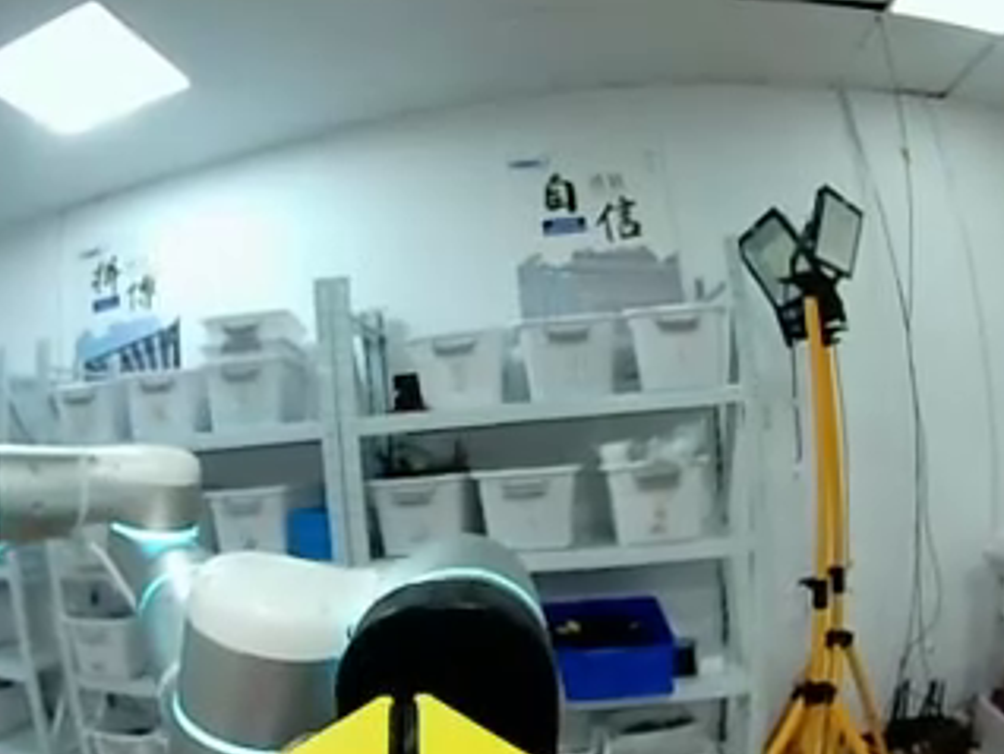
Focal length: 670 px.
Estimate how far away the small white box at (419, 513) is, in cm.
193.0
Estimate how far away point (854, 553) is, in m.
1.991
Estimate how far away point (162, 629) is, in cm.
50.4
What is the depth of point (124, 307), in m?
2.714
